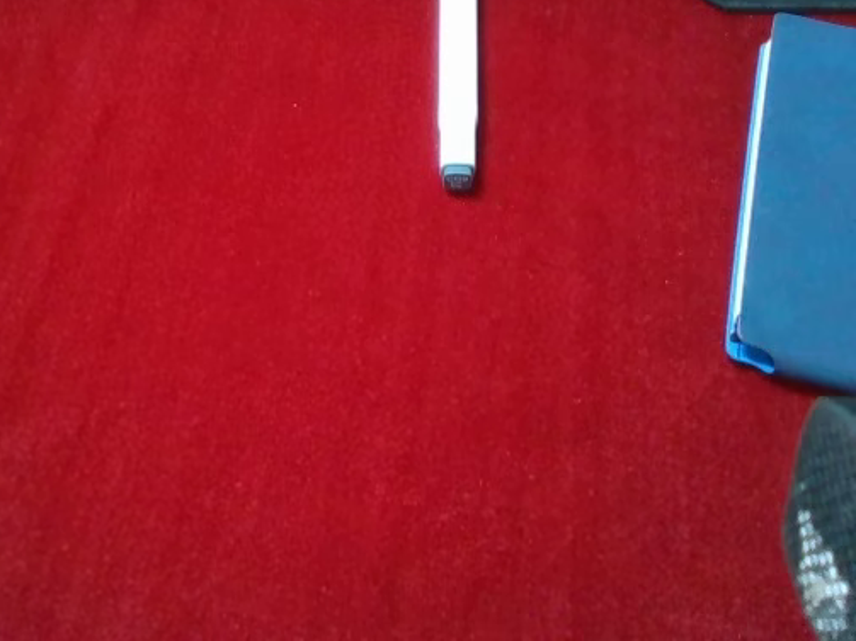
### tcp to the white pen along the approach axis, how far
~30.6 centimeters

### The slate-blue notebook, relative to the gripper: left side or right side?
right

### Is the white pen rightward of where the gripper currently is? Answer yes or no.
yes

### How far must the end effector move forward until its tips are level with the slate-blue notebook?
~23.4 centimeters

